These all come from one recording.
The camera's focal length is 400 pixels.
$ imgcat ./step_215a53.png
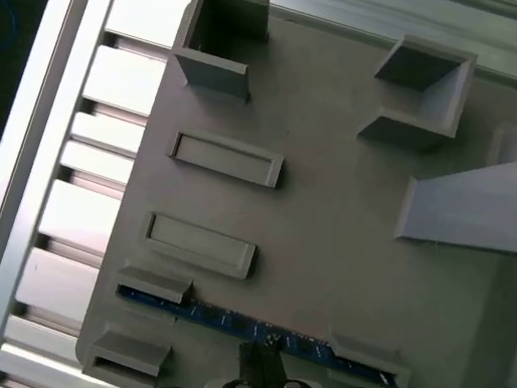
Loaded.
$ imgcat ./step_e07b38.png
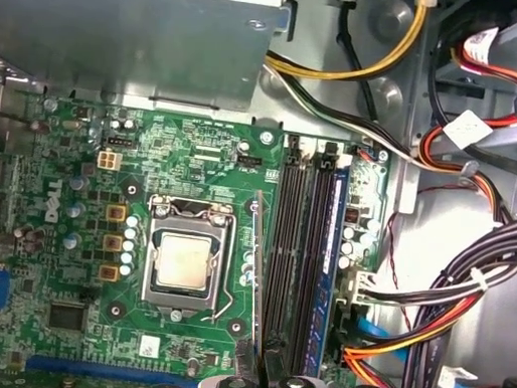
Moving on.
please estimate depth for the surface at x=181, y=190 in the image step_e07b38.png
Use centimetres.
24.2 cm.

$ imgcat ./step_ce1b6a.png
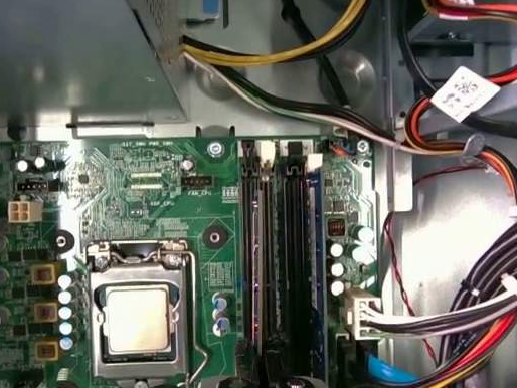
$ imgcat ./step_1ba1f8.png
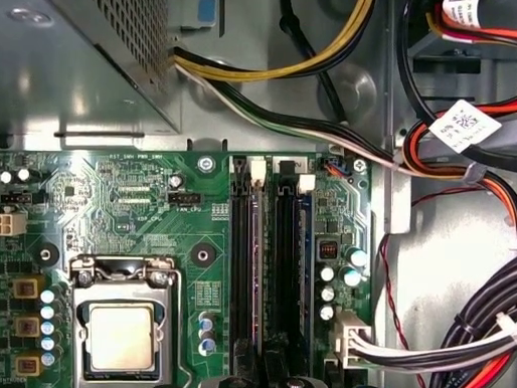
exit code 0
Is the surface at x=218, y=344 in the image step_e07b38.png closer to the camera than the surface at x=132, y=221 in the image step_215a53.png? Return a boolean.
False

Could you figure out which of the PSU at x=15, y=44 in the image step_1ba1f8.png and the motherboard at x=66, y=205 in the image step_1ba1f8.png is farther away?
The motherboard.

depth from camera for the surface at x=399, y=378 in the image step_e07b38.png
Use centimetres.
26.4 cm.

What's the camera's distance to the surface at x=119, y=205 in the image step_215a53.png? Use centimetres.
21.4 cm.

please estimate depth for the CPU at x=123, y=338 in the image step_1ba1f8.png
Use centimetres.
18.1 cm.

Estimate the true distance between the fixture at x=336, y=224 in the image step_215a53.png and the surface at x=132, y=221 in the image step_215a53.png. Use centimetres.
10.7 cm.

